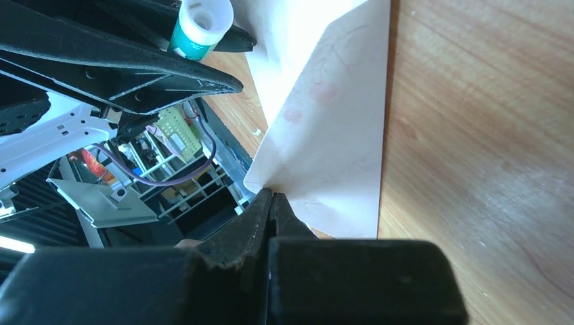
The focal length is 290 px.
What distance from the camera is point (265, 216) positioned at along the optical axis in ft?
0.346

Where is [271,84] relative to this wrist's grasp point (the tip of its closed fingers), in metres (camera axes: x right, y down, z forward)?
(-0.002, -0.065, 0.029)

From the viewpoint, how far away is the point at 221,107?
14.96 inches

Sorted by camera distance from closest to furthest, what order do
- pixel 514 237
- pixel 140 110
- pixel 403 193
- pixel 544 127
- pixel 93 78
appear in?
pixel 544 127 < pixel 514 237 < pixel 403 193 < pixel 93 78 < pixel 140 110

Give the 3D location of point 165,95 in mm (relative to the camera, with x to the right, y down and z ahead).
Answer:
(-74, -40, 180)

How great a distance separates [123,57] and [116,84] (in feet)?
0.133

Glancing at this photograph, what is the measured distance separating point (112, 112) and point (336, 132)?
0.147 metres

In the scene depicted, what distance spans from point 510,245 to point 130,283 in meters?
0.107

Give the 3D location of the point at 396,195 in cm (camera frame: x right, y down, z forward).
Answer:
(5.2, 1.6, 13.3)

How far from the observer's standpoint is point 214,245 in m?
0.079

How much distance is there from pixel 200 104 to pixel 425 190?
449 mm

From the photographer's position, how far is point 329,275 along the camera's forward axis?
0.103ft

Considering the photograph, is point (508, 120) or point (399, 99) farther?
point (399, 99)

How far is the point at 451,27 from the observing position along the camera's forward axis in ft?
0.218

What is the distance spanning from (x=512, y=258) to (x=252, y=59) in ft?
0.524

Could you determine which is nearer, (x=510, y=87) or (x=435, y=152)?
(x=510, y=87)

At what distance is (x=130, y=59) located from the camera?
0.448 feet

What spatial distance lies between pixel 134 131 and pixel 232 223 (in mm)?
503

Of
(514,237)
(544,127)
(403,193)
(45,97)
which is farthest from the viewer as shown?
(45,97)

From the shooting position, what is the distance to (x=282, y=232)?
0.089m

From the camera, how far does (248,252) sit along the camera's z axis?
0.071m

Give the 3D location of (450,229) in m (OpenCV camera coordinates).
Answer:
(0.065, 0.027, 0.113)

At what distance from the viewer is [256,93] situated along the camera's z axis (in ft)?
0.711

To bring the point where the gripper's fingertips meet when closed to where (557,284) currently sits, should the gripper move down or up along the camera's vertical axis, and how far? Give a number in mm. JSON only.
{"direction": "down", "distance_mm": 18}

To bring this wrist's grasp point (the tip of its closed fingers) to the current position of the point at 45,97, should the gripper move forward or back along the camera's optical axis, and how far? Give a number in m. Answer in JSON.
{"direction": "forward", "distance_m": 0.089}

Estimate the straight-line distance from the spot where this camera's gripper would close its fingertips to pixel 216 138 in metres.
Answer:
0.475

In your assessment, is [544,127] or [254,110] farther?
[254,110]
